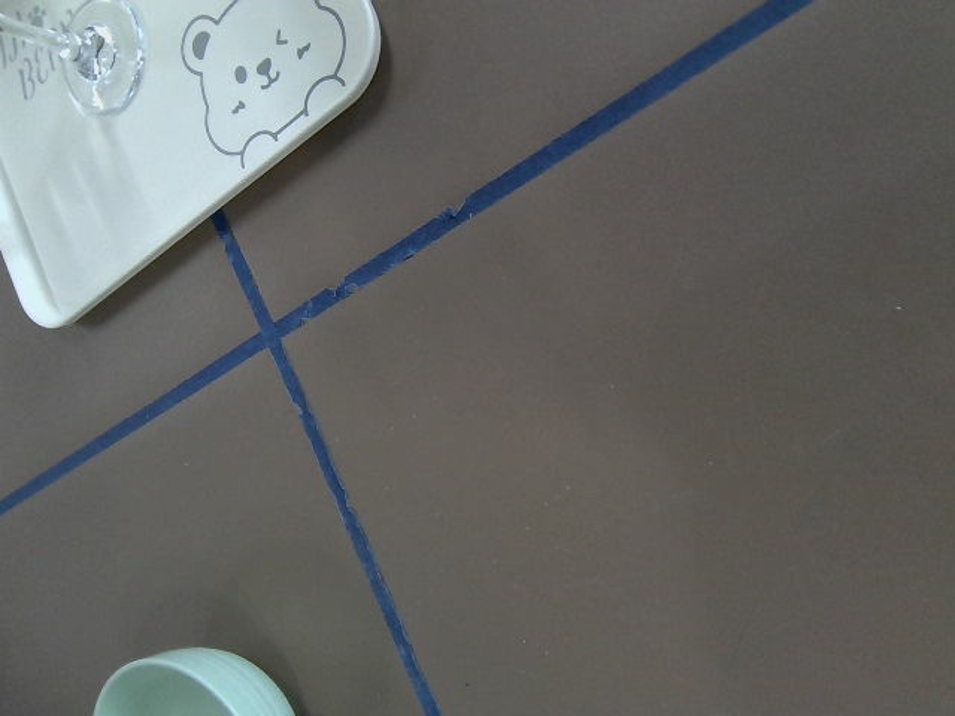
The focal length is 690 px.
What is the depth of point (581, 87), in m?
0.30
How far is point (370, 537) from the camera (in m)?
0.37
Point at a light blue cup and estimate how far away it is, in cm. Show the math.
Position in the image: (167, 671)
Edges: (108, 681), (270, 681)
Size in pixels = 270 - 108 = 162 px
Actual size ≈ 9.2 cm
Distance = focal length · actual size / size in pixels = 690 · 9.2 / 162 = 39.2 cm
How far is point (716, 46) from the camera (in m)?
0.28
